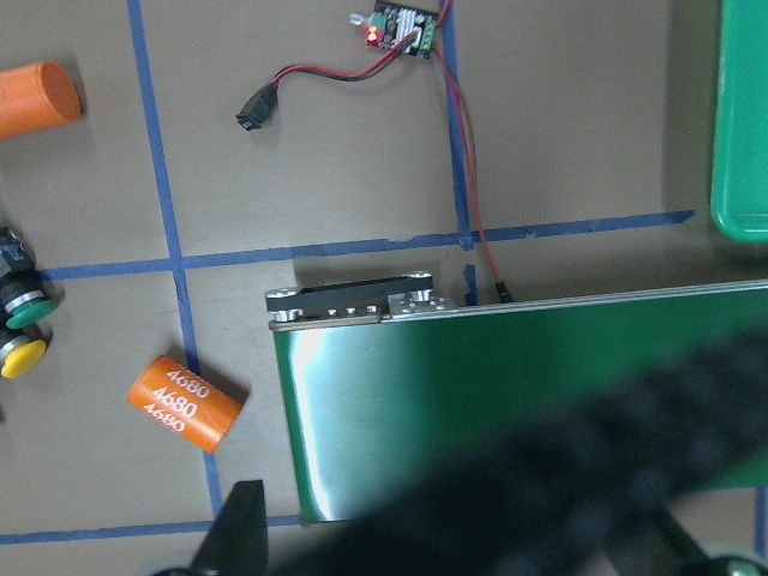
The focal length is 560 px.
- Next target the green cap at column 27, row 315: what gripper-frame move gets the fingertips there? Round it.
- left by 30 cm, up by 1 cm, forward by 29 cm
- What about the yellow cap at column 21, row 354, within 90 cm of the jaw tips?
- yep
